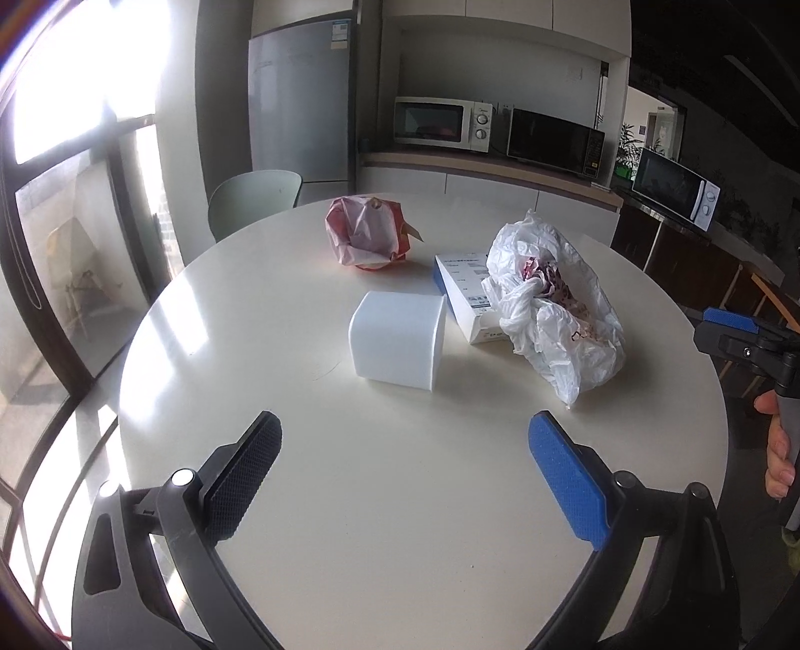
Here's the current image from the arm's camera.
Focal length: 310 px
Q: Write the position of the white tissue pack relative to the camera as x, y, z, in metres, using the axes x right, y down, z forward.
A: (-0.005, 0.010, 0.201)
